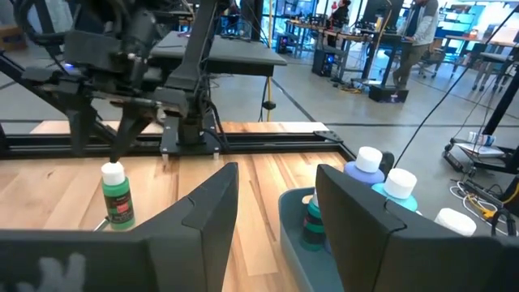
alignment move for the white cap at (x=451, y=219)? right 169 millimeters / down 91 millimeters
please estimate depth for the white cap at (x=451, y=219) approx. 241 millimeters
